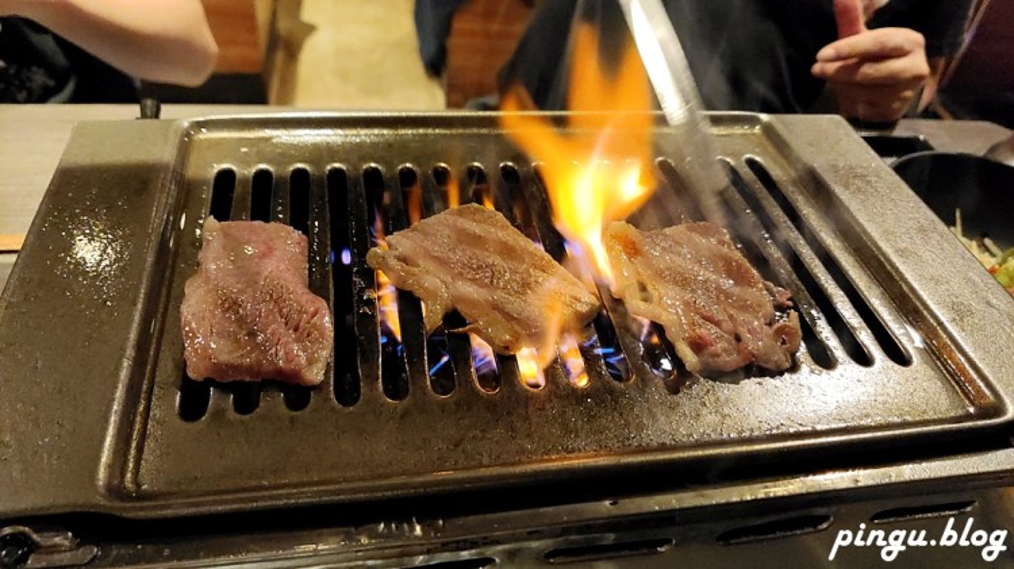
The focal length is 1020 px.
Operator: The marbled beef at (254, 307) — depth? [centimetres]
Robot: Roughly 39.8 centimetres.
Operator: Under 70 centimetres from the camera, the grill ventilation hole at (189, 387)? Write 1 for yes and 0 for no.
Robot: 1
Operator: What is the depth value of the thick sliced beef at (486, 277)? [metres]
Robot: 0.422 metres, roughly.
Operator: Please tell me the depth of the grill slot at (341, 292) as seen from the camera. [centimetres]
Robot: Looks like 42.3 centimetres.
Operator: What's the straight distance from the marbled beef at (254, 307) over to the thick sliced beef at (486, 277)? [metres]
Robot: Estimated: 0.094 metres.
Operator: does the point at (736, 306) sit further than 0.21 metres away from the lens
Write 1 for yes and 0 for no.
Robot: 1
